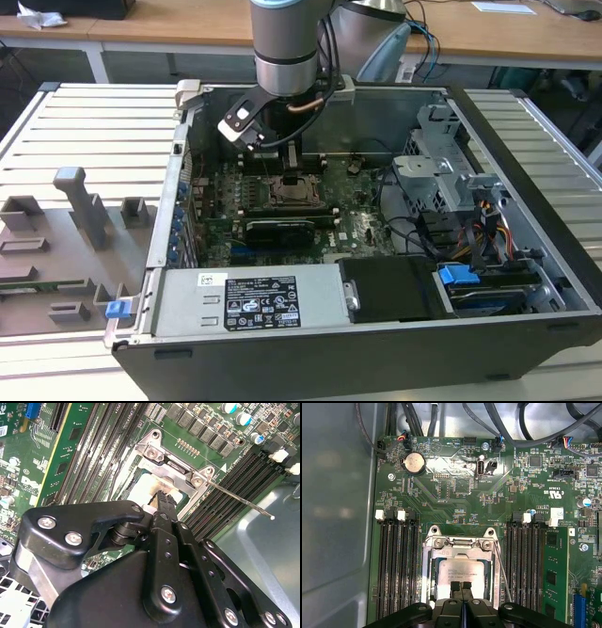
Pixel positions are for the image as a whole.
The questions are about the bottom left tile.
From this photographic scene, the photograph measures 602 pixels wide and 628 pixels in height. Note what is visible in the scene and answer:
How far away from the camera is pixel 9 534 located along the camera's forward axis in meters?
0.209

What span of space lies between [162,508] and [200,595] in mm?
76

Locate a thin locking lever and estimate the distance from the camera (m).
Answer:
(239, 498), 0.171 m

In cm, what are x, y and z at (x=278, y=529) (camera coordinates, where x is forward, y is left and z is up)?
(15.5, -10.9, -1.2)

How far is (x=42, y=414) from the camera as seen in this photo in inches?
5.50

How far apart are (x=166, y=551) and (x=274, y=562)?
0.111 metres

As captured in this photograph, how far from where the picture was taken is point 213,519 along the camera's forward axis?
7.44 inches

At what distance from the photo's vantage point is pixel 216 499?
0.580 feet

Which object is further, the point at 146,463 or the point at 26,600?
the point at 26,600

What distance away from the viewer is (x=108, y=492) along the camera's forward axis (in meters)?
0.175

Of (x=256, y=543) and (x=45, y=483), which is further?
(x=256, y=543)

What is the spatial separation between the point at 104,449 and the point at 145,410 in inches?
1.72

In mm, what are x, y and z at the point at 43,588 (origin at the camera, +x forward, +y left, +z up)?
(63, 36, -26)

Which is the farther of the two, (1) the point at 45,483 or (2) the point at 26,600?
(2) the point at 26,600

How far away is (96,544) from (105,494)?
90 mm

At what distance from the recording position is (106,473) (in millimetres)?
164

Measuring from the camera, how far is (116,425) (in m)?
0.141

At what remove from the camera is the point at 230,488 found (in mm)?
170
